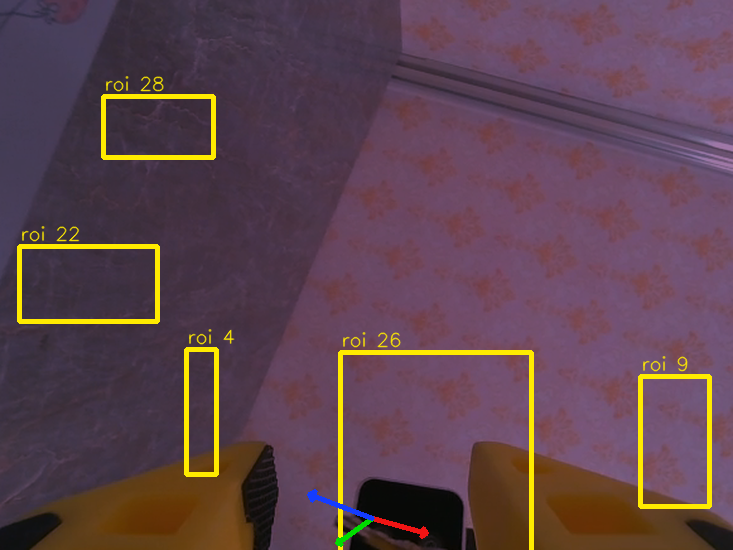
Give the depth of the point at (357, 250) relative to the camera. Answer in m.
0.678m.
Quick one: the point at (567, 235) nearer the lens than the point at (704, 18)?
No.
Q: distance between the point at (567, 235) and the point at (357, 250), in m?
0.278m.
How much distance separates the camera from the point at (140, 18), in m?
0.227m.
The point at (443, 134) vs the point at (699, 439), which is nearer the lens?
The point at (699, 439).
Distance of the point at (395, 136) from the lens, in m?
0.714m.
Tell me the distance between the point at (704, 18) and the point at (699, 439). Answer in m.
0.462m.
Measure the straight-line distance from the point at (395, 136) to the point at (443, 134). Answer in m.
0.068m.
